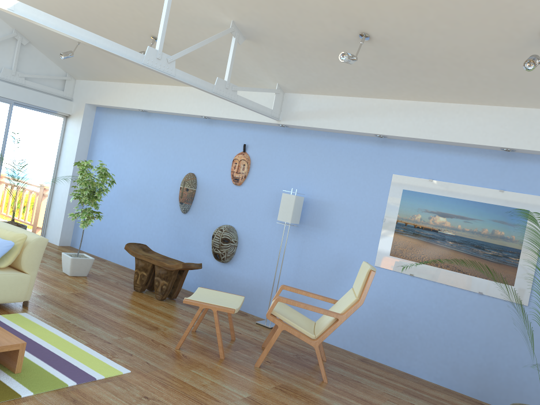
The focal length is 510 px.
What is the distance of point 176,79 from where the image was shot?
439 centimetres

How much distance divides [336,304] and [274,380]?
96cm

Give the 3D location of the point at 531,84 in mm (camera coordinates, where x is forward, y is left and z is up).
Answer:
(3987, -2058, 928)

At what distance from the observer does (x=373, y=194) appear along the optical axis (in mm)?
5202

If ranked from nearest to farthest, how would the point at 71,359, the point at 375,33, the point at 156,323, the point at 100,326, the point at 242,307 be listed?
the point at 71,359 < the point at 375,33 < the point at 100,326 < the point at 156,323 < the point at 242,307

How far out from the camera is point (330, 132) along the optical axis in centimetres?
555

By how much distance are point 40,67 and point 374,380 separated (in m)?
6.34

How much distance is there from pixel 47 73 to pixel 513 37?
21.3ft

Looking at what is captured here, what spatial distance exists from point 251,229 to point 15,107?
403 cm

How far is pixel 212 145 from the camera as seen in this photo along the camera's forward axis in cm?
651

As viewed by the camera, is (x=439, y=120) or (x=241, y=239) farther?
(x=241, y=239)

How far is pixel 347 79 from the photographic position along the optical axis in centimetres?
496

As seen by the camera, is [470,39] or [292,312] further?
[292,312]

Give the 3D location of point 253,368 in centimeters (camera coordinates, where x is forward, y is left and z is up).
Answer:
(419, 13, -136)

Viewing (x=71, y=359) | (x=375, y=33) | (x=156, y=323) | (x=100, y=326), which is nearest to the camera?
(x=71, y=359)

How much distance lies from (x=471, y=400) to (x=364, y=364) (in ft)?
3.19

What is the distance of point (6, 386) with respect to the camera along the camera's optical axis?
3069 millimetres

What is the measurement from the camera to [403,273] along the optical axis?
16.2 ft

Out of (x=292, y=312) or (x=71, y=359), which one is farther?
(x=292, y=312)

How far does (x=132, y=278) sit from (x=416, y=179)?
12.4 feet

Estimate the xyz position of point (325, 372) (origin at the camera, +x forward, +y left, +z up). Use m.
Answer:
(4.17, -0.45, -1.39)

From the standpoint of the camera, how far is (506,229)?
445 centimetres

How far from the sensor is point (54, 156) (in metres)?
7.98
